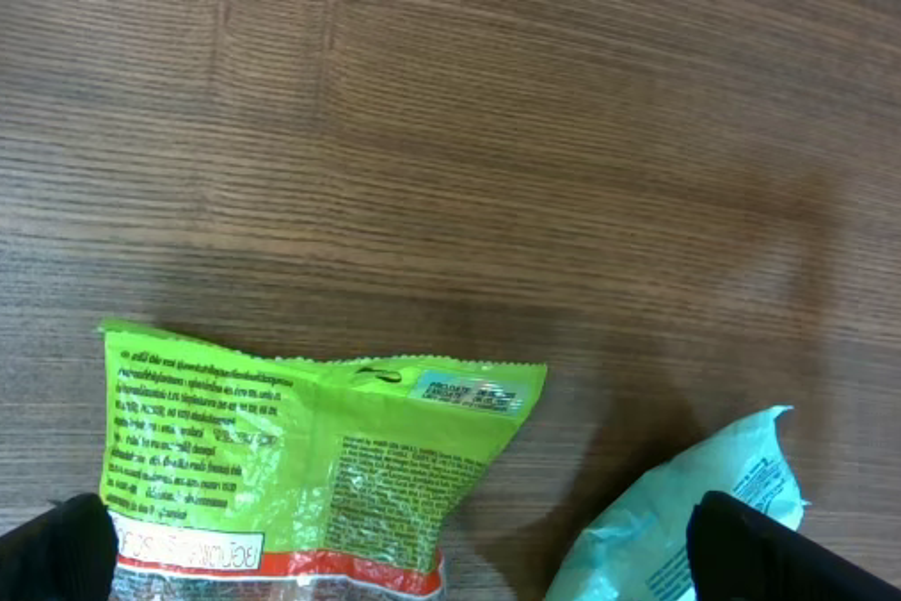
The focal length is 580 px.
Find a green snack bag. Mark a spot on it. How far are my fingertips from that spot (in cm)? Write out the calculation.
Where the fingertips would meet: pixel (399, 526), depth ≈ 9.5 cm
Green snack bag: pixel (294, 464), depth ≈ 18.0 cm
Ahead = object depth - fingertip depth = 18.0 - 9.5 = 8.5 cm
Right of the fingertips ≈ -3.4 cm
Down from the fingertips ≈ 1.1 cm
Straight-line distance = √(ahead² + right² + down²) = √(8.5² + (-3.4)² + 1.1²) = 9.2 cm
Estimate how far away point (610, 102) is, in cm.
23.5
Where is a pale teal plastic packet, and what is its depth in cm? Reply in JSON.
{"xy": [622, 594], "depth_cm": 21.3}
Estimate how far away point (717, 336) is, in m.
0.255
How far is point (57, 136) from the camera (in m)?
0.185
